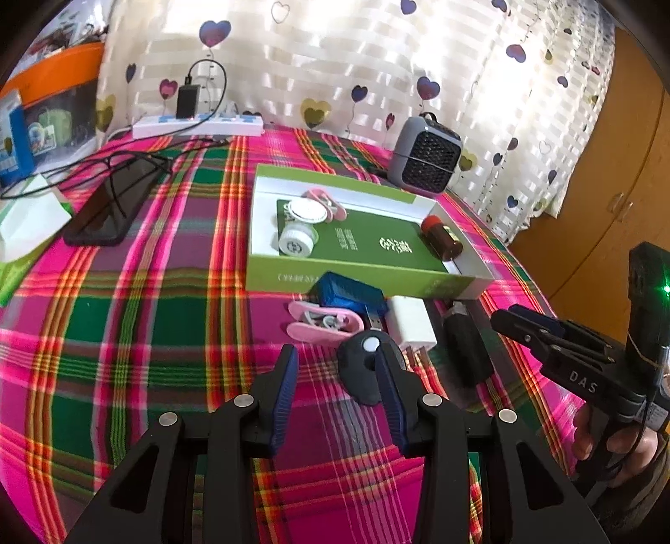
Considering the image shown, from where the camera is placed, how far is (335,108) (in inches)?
19.11

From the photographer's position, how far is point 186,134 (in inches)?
13.48

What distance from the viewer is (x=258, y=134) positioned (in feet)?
1.309

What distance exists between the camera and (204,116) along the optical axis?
1.192 feet

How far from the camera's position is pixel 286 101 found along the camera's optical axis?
17.60 inches

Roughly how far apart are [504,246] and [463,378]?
360mm

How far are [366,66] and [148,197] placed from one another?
1.661 feet

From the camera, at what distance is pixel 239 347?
146 millimetres

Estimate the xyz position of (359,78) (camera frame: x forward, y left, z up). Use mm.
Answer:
(432, -56, 451)

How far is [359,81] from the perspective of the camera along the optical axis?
43.9cm

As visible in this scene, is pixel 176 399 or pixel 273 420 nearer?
pixel 273 420

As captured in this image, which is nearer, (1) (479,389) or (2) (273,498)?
(2) (273,498)

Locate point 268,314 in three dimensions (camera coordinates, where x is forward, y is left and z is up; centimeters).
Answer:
(16.9, 4.4, -2.0)

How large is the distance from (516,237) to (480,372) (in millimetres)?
1042

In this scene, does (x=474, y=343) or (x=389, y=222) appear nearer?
(x=474, y=343)

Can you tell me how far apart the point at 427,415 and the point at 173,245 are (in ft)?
0.683

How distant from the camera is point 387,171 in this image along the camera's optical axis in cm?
39.4

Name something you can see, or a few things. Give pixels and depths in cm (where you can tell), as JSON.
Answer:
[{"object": "black oval gadget", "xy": [364, 373], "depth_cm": 14.7}, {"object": "white jar", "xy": [296, 241], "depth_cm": 19.0}, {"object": "white charger", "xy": [409, 322], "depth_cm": 17.8}, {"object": "power strip", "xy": [197, 126], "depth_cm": 34.2}, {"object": "pink clip", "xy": [325, 324], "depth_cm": 16.4}, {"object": "black phone", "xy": [111, 209]}]
